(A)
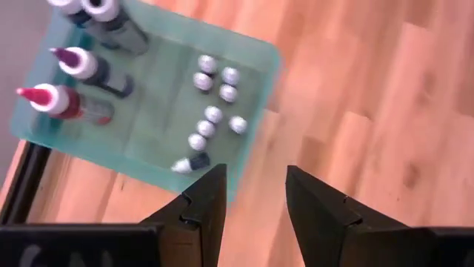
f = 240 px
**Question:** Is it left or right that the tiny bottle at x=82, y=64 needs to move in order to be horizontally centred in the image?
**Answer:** right

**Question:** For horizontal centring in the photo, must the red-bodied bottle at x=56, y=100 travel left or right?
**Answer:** right

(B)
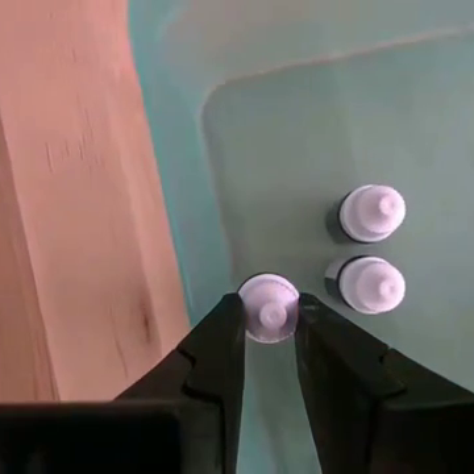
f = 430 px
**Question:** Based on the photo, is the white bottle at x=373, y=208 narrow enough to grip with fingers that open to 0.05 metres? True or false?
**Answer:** true

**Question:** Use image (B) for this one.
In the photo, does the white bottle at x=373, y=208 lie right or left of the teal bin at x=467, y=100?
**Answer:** left

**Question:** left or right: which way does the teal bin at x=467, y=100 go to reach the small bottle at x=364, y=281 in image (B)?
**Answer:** left

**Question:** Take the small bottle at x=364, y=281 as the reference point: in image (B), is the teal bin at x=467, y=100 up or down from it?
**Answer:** up

